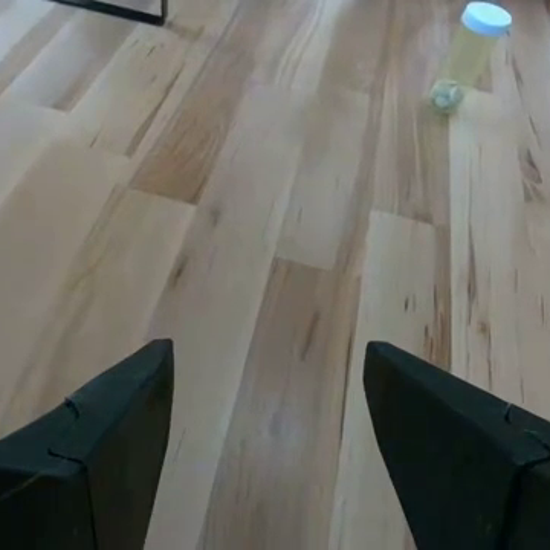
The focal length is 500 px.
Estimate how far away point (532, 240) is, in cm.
26.4
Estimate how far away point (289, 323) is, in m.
0.219
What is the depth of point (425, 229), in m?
0.260
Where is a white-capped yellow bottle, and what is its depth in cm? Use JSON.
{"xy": [477, 31], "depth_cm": 27.6}
